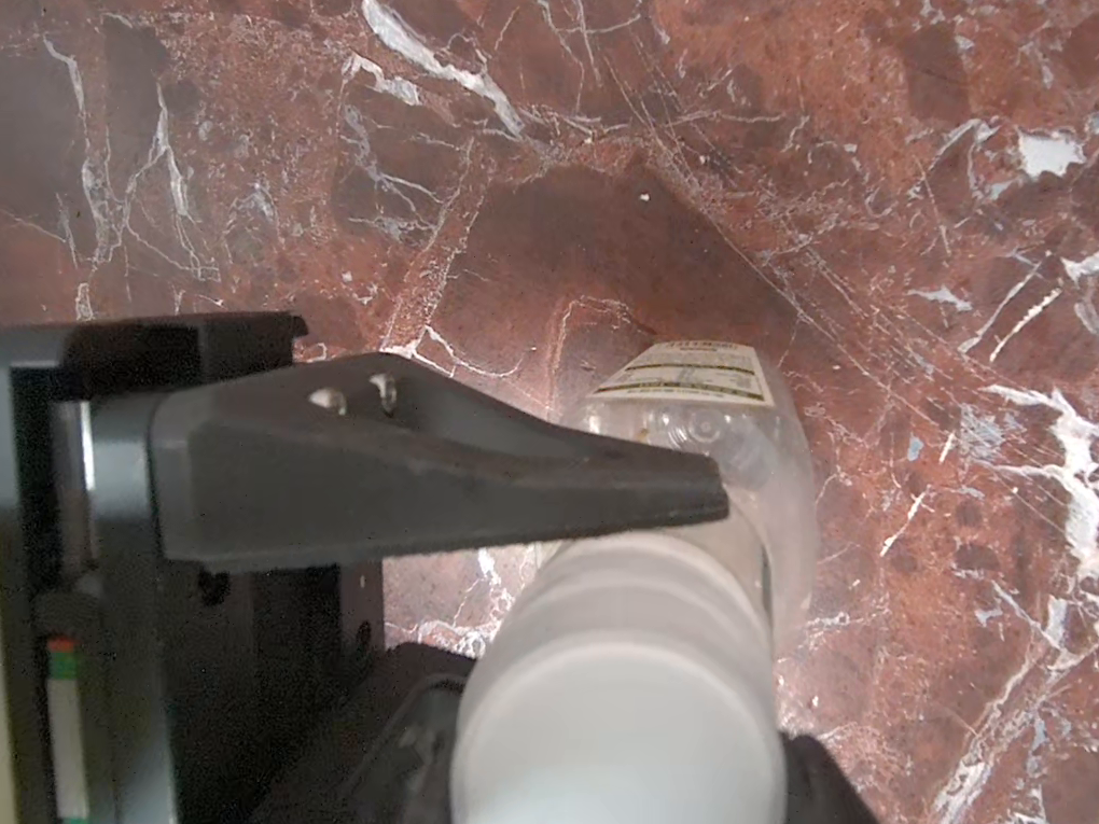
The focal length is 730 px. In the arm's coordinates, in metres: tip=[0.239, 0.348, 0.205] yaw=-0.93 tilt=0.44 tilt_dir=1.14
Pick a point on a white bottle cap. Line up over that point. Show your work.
White bottle cap: at (608, 771)
Where the gripper would land: (614, 763)
Gap right in the picture ≈ 0.001 m
Gap up in the picture ≈ 0.007 m
Picture right, in the arm's axes = (cos(yaw), sin(yaw)) = (cos(-0.93), sin(-0.93)) = (0.598, -0.802)
Picture up, in the arm's axes = (-sin(yaw), cos(yaw)) = (0.802, 0.598)
Move = gap right × picture right + gap up × picture up = 0.001 × (0.598, -0.802) + 0.007 × (0.802, 0.598) = (0.006, 0.003) m
Target = tip + move = (0.239, 0.348) + (0.006, 0.003) = (0.245, 0.351) m
Length of the move = √(0.006² + 0.003²) = 0.007 m
Lined up before the move (within 0.02 m)? 0.007 < 0.02, so yes
